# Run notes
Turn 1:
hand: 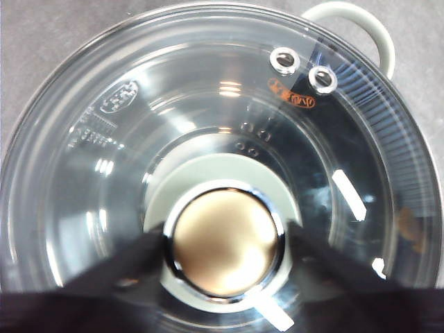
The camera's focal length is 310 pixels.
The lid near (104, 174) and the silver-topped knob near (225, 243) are 0.094 m apart.
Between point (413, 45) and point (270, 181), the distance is 0.293 m.
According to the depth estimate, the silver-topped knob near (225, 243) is 0.110 m from the camera.
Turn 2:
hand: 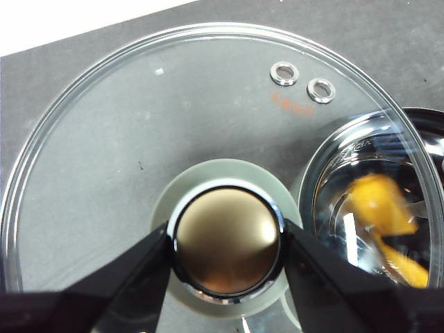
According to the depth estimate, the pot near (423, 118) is 0.349 m from the camera.
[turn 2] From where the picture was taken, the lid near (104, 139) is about 0.509 m away.
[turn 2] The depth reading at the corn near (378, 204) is 0.356 m.
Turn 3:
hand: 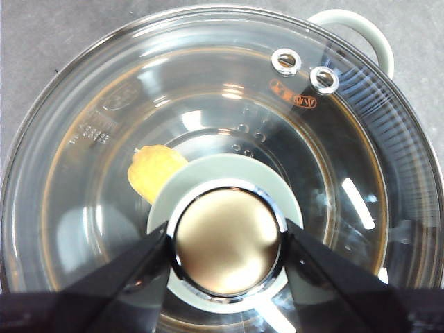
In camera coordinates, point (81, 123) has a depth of 0.182 m.
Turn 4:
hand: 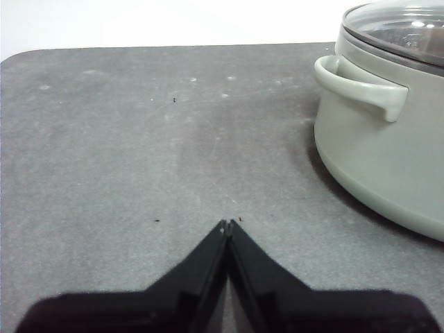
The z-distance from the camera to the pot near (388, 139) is 0.222 m.
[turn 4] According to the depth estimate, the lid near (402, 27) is 0.328 m from the camera.
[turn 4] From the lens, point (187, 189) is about 0.305 m away.
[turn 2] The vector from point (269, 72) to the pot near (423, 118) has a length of 0.255 m.
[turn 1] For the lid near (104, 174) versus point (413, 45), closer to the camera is the lid near (104, 174).
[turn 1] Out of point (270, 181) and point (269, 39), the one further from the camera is point (269, 39).
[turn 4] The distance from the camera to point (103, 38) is 0.681 m.
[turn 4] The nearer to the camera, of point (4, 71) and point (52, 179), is point (52, 179).
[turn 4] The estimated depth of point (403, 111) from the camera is 0.207 m.
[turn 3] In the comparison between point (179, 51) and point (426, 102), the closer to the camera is point (179, 51).
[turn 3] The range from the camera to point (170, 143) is 0.237 m.
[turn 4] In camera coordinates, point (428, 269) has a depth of 0.232 m.
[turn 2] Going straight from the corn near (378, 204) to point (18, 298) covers 0.365 m.
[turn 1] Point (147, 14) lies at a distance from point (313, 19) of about 0.115 m.
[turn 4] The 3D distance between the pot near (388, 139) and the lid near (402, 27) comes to 0.179 m.
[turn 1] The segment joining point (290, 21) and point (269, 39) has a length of 0.013 m.
